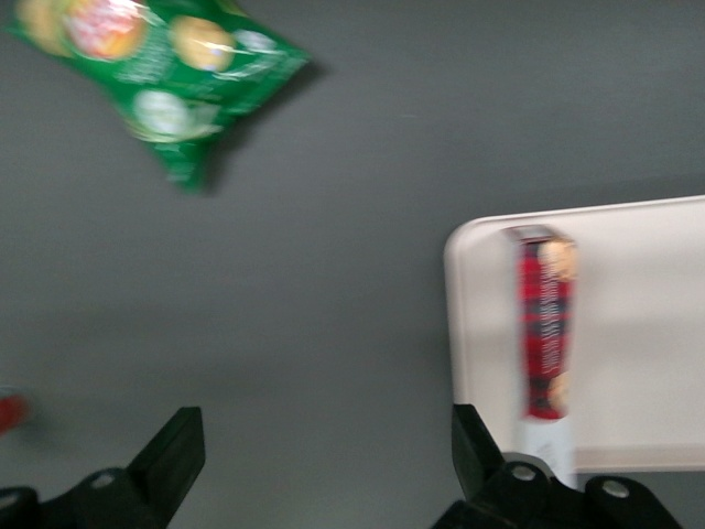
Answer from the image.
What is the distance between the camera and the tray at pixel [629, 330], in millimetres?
Approximately 384 mm.
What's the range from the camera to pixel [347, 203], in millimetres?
Approximately 390 mm.
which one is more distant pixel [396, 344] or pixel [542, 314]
Pixel [396, 344].
